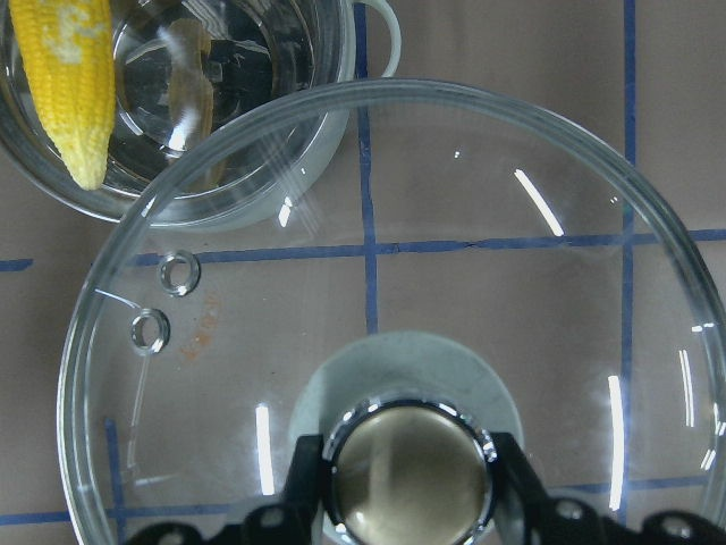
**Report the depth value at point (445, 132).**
It's roughly 45.8 centimetres from the lens.

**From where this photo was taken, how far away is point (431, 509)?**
I'd estimate 13.7 centimetres.

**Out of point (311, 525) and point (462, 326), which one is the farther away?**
Point (462, 326) is more distant.

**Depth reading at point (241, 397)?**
The camera is 42.3 centimetres from point (241, 397).

